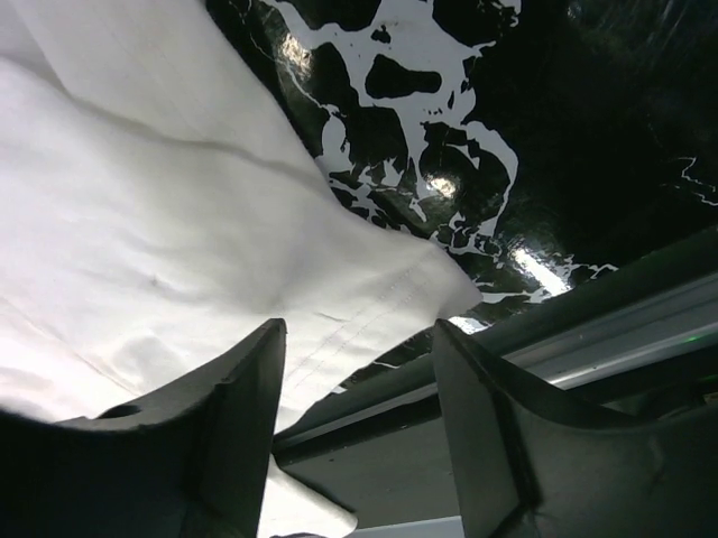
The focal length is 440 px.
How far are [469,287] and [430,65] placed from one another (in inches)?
2.92

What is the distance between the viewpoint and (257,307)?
16.0 cm

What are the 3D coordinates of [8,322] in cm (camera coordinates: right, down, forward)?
(-14.8, 2.0, 18.1)

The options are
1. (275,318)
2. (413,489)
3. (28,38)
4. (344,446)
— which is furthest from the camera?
(413,489)

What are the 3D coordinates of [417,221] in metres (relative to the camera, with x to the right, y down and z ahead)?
(0.016, -0.016, 0.133)

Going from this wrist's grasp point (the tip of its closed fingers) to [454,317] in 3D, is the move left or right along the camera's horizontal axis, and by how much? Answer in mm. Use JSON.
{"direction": "right", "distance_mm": 36}

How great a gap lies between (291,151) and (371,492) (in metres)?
0.27

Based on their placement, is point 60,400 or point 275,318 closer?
point 275,318

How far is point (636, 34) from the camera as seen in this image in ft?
0.29

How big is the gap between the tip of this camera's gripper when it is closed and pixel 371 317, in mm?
16

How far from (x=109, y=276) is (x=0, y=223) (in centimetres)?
3.8

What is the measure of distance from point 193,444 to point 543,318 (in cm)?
12.9

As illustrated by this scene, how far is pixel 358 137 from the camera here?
0.381 ft

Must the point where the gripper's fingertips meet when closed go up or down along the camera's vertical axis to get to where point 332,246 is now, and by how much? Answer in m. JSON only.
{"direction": "up", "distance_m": 0.028}

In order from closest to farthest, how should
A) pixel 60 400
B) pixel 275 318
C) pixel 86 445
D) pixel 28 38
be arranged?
pixel 86 445 → pixel 28 38 → pixel 275 318 → pixel 60 400

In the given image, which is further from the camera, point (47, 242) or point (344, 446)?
point (344, 446)

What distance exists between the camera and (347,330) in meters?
0.17

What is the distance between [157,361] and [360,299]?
104 mm

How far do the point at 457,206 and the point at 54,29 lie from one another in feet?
0.36

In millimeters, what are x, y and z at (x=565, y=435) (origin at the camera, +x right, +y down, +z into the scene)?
(25, 20, 55)

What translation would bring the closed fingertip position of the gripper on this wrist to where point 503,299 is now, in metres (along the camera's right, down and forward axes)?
(0.050, -0.010, 0.003)

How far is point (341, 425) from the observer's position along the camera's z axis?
0.26m

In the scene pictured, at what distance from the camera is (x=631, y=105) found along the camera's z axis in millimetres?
100

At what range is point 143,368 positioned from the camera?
7.93 inches

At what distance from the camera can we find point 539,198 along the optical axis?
0.398 feet

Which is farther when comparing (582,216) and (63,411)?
(63,411)

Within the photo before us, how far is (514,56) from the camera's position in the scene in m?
0.10
